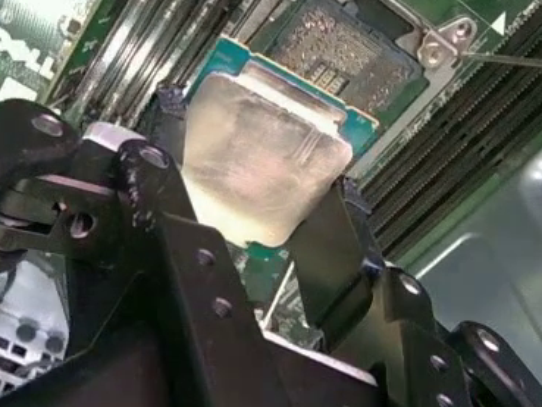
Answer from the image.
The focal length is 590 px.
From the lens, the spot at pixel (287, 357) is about 3.4in away.
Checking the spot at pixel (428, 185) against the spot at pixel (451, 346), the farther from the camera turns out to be the spot at pixel (428, 185).
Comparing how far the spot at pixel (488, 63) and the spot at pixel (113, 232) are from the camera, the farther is the spot at pixel (488, 63).
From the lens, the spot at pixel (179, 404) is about 2.6in away.
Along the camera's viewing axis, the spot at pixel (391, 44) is 8.3in out.
